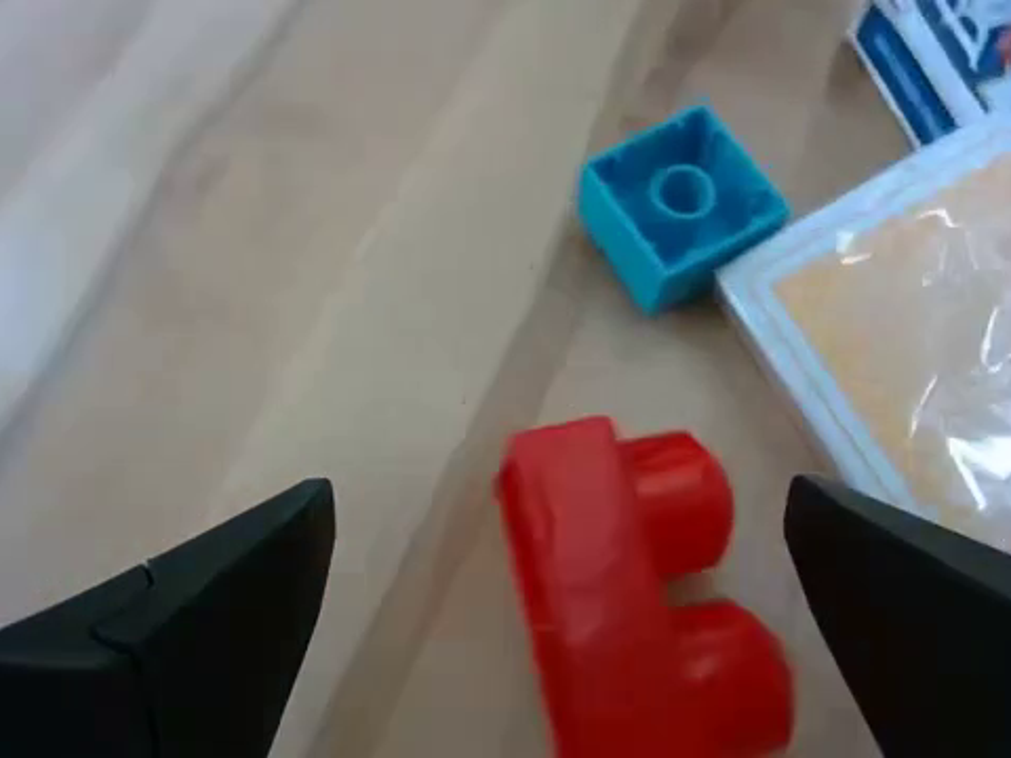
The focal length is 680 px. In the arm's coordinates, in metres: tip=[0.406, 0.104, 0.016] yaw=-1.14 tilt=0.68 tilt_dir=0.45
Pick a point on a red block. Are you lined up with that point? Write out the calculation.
Red block: pixel (637, 580)
Spot straight below the gripper: (566, 508)
Offset right in the picture ≈ 0.011 m
Offset up in the picture ≈ -0.012 m
Picture right, in the arm's axes = (cos(yaw), sin(yaw)) = (cos(-1.14), sin(-1.14)) = (0.418, -0.909)
Picture up, in the arm's axes = (-sin(yaw), cos(yaw)) = (0.909, 0.418)
Move = offset right × picture right + offset up × picture up = 0.011 × (0.418, -0.909) + (-0.012) × (0.909, 0.418) = (-0.006, -0.015) m
Target = tip + move = (0.406, 0.104) + (-0.006, -0.015) = (0.400, 0.089) m
Length of the move = √((-0.006)² + (-0.015)²) = 0.016 m
Lined up (within 0.02 m)? 0.016 < 0.02, so yes
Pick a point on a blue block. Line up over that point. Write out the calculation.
Blue block: pixel (677, 205)
Spot straight below the gripper: (566, 508)
Offset right in the picture ≈ 0.026 m
Offset up in the picture ≈ 0.067 m
Picture right, in the arm's axes = (cos(yaw), sin(yaw)) = (cos(-1.14), sin(-1.14)) = (0.418, -0.909)
Picture up, in the arm's axes = (-sin(yaw), cos(yaw)) = (0.909, 0.418)
Move = offset right × picture right + offset up × picture up = 0.026 × (0.418, -0.909) + 0.067 × (0.909, 0.418) = (0.072, 0.004) m
Target = tip + move = (0.406, 0.104) + (0.072, 0.004) = (0.478, 0.108) m
Length of the move = √(0.072² + 0.004²) = 0.072 m
Lined up to begin with (within 0.02 m)? 0.072 ≥ 0.02, so no
